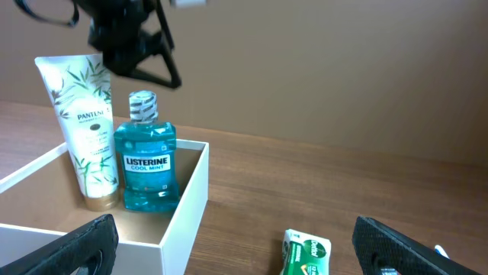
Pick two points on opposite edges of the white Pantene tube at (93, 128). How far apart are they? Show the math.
Physical size ≈ 19.9 cm
Edge pixels: (67, 55), (118, 196)
Size in pixels = √((118 − 67)² + (196 − 55)²) = 150 px
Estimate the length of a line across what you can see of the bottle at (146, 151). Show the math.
Physical size ≈ 6.9 cm
Edge pixels: (120, 152), (174, 150)
Size in pixels = √((174 − 120)² + (152 − 150)²) = 54 px
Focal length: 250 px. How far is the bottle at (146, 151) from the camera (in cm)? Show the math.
Depth = focal length × physical size ÷ size in pixels = 250 × 6.9 ÷ 54 = 31.9 cm
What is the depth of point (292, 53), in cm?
54.4
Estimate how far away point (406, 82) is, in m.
0.531
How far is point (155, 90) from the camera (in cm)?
63.2
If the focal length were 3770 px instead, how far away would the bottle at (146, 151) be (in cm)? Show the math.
Depth = focal length × physical size ÷ size in pixels = 3770 × 6.9 ÷ 54 = 481.7 cm
